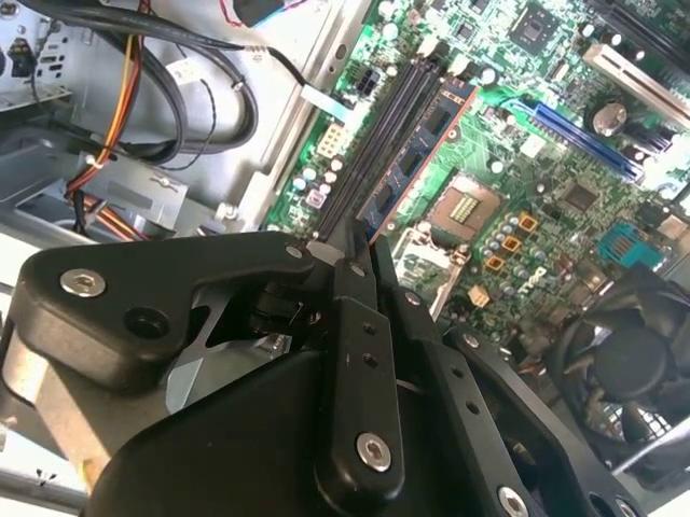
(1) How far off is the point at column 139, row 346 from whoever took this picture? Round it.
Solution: 0.06 m
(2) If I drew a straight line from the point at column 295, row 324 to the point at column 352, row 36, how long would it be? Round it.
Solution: 0.21 m
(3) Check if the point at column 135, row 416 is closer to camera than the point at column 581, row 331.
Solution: Yes
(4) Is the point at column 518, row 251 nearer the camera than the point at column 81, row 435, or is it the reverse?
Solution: The point at column 81, row 435
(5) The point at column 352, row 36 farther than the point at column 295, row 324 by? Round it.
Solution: 0.14 m
